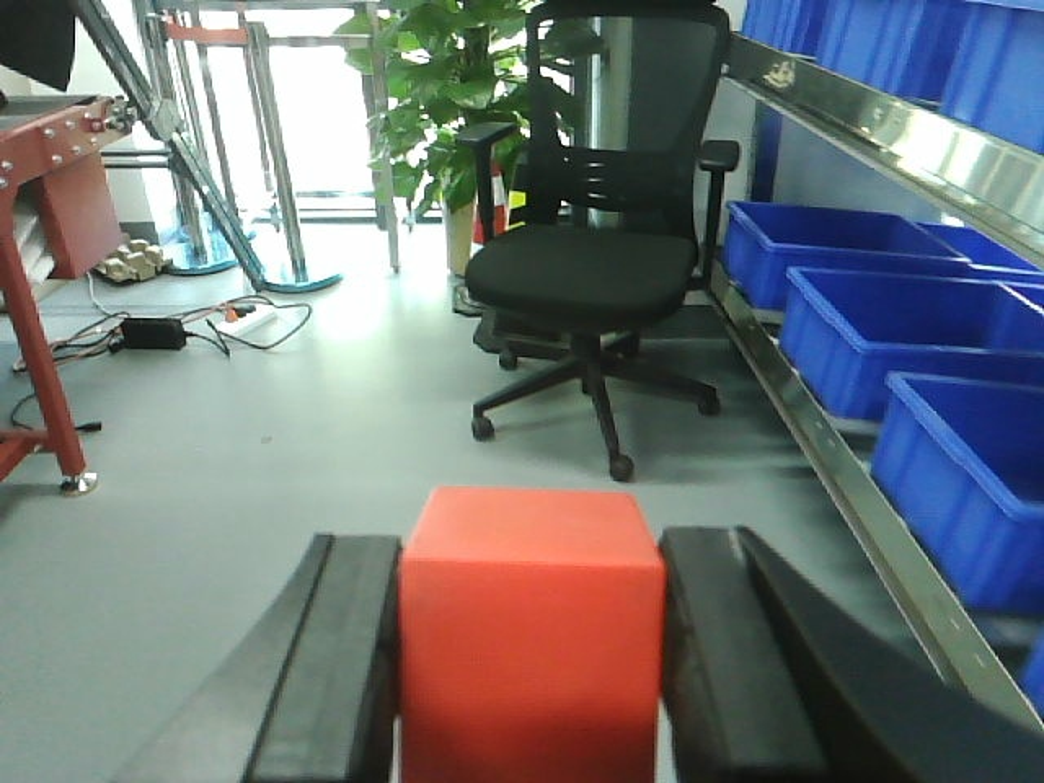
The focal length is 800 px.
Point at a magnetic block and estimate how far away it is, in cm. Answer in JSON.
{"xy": [530, 588], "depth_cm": 9.7}
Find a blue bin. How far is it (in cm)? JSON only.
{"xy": [958, 465], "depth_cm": 101.7}
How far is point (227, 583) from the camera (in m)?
1.567
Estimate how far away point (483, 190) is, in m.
1.937
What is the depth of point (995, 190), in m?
0.876
